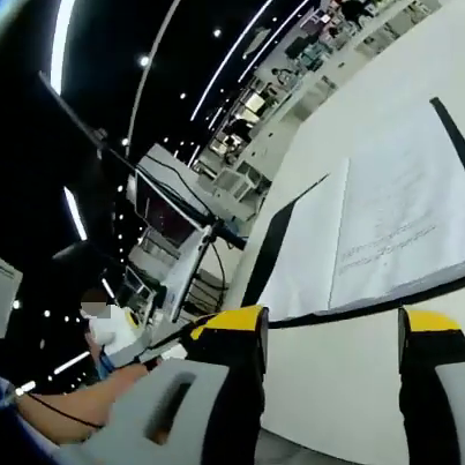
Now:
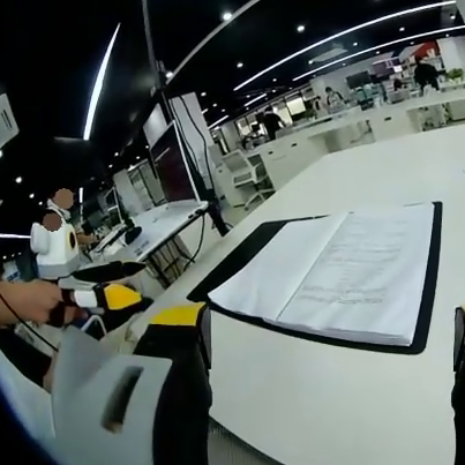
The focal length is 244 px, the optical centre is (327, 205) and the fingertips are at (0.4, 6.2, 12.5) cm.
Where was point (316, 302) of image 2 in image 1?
[363, 266]
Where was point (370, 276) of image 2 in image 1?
[407, 206]
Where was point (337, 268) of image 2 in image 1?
[366, 216]
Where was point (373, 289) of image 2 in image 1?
[417, 218]
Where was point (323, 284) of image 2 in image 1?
[360, 241]
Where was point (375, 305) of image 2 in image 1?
[430, 235]
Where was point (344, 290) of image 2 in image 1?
[386, 236]
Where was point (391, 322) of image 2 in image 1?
[460, 245]
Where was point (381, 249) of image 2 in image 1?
[403, 173]
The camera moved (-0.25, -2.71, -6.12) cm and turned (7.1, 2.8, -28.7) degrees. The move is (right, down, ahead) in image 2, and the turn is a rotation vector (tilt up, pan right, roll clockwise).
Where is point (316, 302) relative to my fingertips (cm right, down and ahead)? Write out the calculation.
Match in image 1: (363, 266)
Lens distortion: small
Corrected for the turn = (363, 266) rotated by (-7.1, -2.8, 28.7) degrees = (310, 305)
Parallax in x = 310 − 316 = -6 px, too small to triangulate
Depth ≈ 31.2 cm
Right of the camera ≈ -1.5 cm
Down from the camera ≈ 13.3 cm
From the fingertips = (right, down, depth) − fingertips = (-1.5, 13.3, 31.2) − (0.4, 6.2, 12.5) = (-1.9, 7.1, 18.7) cm
Is that point where the fingertips would close? no
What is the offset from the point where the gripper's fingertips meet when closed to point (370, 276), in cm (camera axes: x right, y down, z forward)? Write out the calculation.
Match in image 1: (407, 206)
Lens distortion: small
Corrected for the turn = (407, 206) rotated by (-7.1, -2.8, 28.7) degrees = (378, 271)
Parallax in x = 378 − 370 = 8 px, too small to triangulate
Depth ≈ 32.4 cm
Right of the camera ≈ 6.0 cm
Down from the camera ≈ 9.9 cm
From the fingertips = (right, down, depth) − fingertips = (6.0, 9.9, 32.4) − (0.4, 6.2, 12.5) = (5.6, 3.7, 19.9) cm
Is that point where the fingertips would close? no
